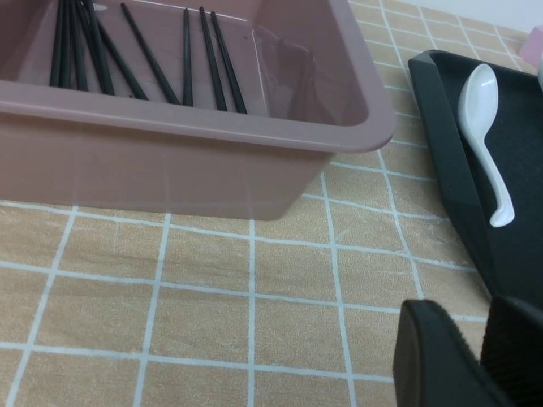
Which is closer to the camera if you compare the point at (16, 286) and the point at (395, 103)?
the point at (16, 286)
Which is more close to camera, the point at (231, 148) or the point at (63, 112)?
the point at (63, 112)
Which is at a greater distance from the camera, the point at (328, 70) or the point at (389, 367)?
the point at (328, 70)
What is the depth value of the point at (405, 291)?
11 inches
